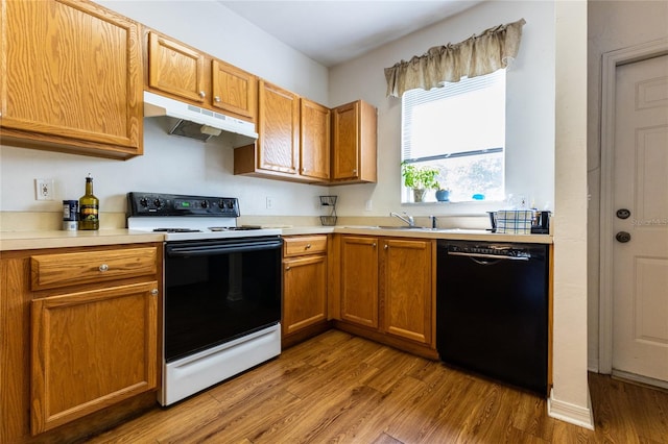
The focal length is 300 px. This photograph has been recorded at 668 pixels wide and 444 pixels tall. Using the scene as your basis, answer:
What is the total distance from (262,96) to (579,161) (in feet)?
6.92

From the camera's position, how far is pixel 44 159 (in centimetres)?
167

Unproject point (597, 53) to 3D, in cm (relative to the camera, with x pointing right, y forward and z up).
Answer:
(171, 197, 109)

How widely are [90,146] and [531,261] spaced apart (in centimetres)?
246

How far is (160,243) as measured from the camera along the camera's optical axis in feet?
5.13

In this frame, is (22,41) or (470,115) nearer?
(22,41)

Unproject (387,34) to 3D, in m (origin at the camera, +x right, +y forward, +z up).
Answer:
(0.51, 2.87, 1.77)

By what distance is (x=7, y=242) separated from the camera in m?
1.13

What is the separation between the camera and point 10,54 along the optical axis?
4.42ft

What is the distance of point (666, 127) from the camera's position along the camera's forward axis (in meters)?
1.78

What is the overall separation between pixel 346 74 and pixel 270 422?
3.26 m

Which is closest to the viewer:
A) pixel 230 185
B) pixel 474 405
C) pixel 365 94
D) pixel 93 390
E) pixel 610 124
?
pixel 93 390

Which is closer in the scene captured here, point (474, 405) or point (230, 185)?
point (474, 405)

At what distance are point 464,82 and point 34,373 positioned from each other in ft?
10.5

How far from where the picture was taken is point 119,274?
4.62 ft

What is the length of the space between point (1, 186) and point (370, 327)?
238 centimetres

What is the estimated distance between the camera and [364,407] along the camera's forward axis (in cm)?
160

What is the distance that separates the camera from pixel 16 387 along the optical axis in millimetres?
1170

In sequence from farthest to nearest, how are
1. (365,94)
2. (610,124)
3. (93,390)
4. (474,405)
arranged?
(365,94), (610,124), (474,405), (93,390)

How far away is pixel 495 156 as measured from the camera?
2.46 m

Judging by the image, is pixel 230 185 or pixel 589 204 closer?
pixel 589 204

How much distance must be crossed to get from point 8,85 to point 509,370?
9.46 feet

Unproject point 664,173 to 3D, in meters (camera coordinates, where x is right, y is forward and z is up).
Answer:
(1.95, 1.79, 0.29)
